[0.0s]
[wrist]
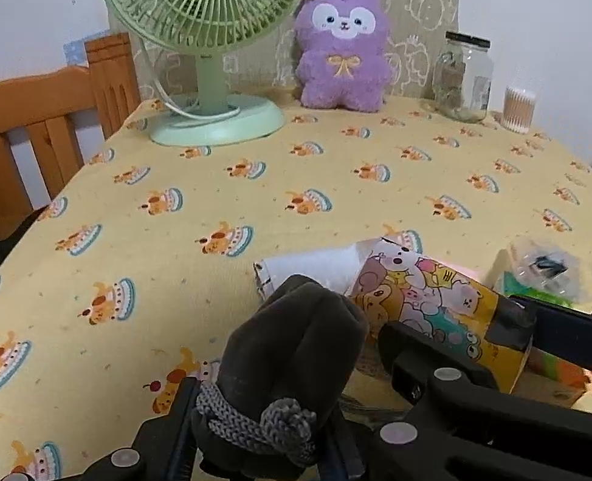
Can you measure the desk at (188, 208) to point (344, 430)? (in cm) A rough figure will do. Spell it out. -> Twenty-four centimetres
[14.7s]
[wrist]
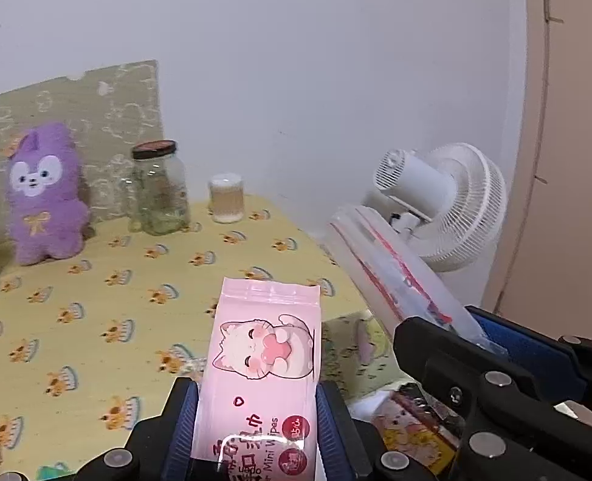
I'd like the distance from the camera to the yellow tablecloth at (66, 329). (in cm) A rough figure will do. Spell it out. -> Thirty-six centimetres
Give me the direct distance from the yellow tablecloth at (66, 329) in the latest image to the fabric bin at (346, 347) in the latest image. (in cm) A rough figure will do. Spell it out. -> Thirty-two centimetres
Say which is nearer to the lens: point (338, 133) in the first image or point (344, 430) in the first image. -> Point (344, 430) in the first image
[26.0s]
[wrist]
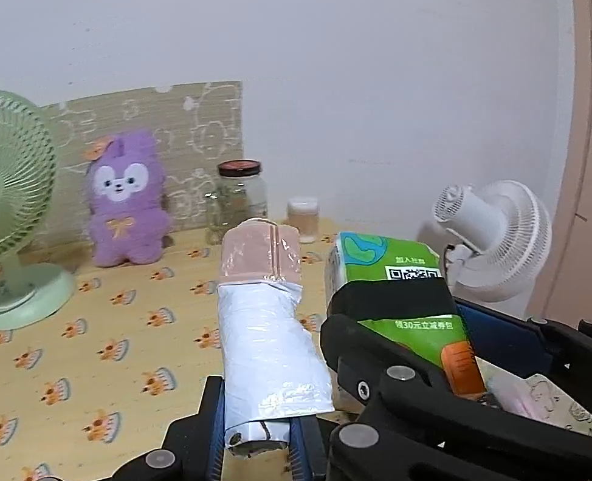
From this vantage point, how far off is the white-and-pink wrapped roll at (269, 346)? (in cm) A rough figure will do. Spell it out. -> Eleven centimetres
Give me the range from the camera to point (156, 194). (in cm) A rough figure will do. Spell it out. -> Fifty-seven centimetres
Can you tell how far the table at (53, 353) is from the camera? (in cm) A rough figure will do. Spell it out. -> Thirty-six centimetres
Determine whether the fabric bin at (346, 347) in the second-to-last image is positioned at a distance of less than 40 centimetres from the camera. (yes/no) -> Yes
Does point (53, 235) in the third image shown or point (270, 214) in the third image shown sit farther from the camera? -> Point (270, 214) in the third image shown
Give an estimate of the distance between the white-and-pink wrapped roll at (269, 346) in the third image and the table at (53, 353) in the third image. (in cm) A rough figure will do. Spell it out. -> Thirty-nine centimetres
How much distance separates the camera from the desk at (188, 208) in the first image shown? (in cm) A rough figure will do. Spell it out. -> Twenty-nine centimetres
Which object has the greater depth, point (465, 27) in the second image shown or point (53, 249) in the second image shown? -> Point (465, 27) in the second image shown
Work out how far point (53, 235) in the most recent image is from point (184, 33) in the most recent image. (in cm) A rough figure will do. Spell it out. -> Forty-four centimetres
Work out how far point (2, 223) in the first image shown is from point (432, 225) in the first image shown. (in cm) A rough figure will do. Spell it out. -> Eighty-five centimetres
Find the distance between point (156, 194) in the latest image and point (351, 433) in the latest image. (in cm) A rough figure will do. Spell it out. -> Fifty-eight centimetres
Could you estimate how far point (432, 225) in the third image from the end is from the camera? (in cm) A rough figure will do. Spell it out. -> Twenty-seven centimetres
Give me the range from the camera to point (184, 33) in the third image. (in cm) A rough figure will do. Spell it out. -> Fifty-six centimetres
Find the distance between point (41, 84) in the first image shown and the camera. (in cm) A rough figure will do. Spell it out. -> Fifty-one centimetres
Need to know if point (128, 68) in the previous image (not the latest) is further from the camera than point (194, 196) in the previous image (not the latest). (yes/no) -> No
